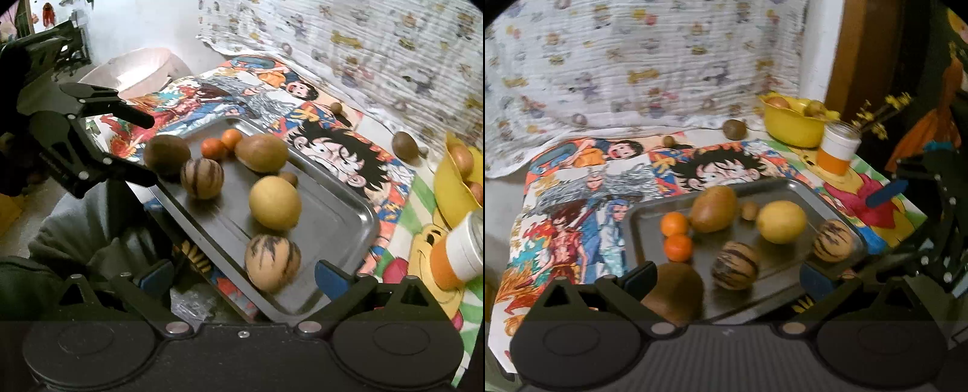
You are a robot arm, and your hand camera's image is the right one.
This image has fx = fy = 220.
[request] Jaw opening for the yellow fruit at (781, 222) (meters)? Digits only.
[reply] 0.059
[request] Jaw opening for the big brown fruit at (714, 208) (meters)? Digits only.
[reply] 0.064
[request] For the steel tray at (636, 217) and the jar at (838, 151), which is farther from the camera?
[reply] jar
